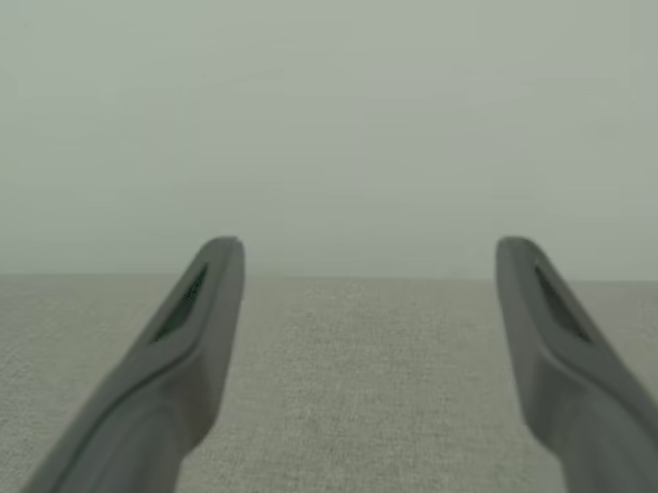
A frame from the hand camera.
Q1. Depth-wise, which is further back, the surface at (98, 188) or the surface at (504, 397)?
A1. The surface at (98, 188).

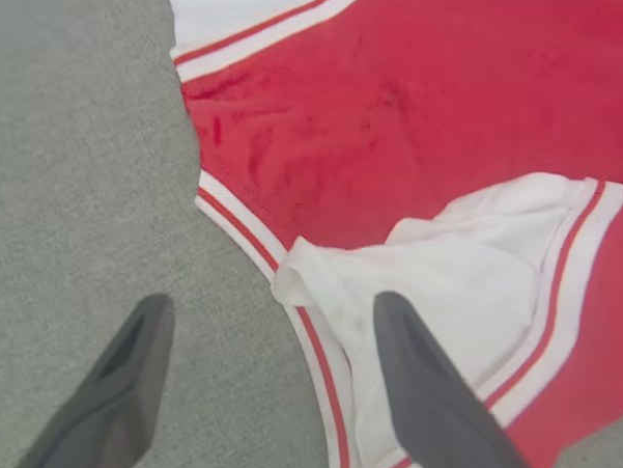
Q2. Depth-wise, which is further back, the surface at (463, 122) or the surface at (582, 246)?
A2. The surface at (463, 122).

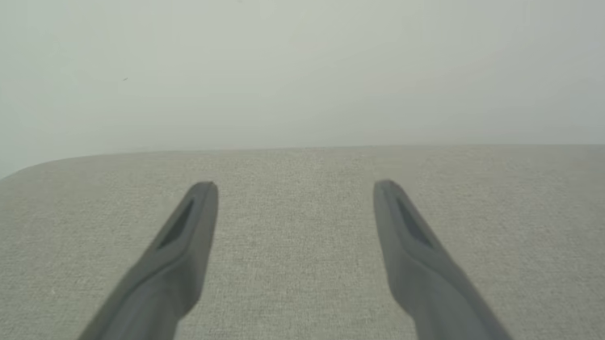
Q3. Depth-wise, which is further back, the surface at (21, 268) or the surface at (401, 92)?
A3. The surface at (401, 92).

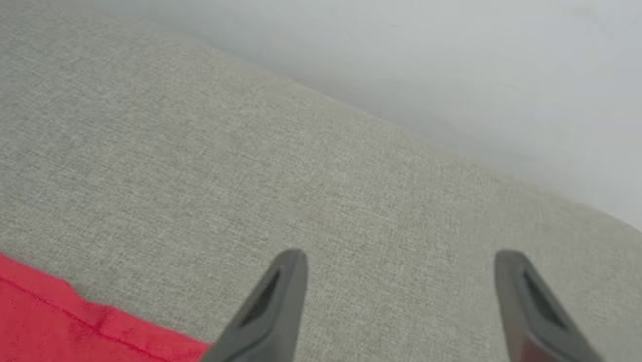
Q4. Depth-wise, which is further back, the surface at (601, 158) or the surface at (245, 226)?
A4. The surface at (601, 158).

